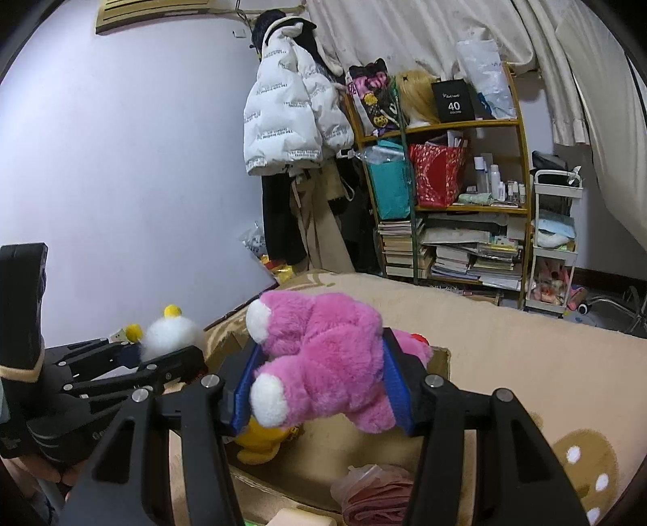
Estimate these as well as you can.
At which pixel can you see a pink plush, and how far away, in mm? (324, 356), 97 millimeters
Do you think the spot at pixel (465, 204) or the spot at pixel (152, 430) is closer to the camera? The spot at pixel (152, 430)
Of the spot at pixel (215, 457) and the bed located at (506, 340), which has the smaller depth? The spot at pixel (215, 457)
